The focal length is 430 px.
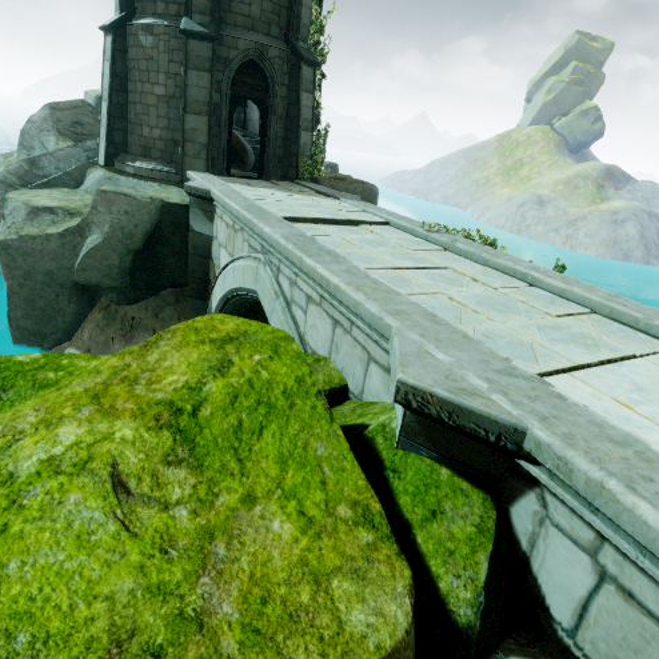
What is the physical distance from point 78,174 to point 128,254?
220 inches

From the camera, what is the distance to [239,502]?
2656 mm

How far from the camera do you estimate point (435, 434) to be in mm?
3318

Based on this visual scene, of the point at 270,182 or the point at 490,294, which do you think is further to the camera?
the point at 270,182

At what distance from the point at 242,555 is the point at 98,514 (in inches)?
29.9

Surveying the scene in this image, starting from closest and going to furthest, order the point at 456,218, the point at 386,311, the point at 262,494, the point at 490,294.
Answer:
the point at 262,494 → the point at 386,311 → the point at 490,294 → the point at 456,218

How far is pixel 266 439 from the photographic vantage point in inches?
119

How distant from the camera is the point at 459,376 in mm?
3278

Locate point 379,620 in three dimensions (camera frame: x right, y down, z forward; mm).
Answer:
(249, 1436, 2236)

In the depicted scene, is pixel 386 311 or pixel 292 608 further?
pixel 386 311

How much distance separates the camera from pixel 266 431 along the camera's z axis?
3043 mm

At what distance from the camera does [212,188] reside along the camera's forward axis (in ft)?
33.0

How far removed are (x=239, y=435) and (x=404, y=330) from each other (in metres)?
1.76

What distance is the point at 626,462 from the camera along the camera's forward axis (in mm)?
2573

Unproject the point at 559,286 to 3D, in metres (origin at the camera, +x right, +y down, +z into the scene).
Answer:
(3.38, -0.65, 6.20)

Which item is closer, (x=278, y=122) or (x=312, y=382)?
(x=312, y=382)

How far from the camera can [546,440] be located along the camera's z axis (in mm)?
2705

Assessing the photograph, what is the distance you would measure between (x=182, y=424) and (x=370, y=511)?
1.33 m

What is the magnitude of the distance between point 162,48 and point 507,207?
136ft

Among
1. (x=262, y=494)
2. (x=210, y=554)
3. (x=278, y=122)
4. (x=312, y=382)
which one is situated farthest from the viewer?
(x=278, y=122)

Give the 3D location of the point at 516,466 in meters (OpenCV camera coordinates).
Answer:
(1.31, 0.94, 3.04)

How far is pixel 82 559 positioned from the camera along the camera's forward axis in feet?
6.48

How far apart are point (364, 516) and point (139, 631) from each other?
1366 mm
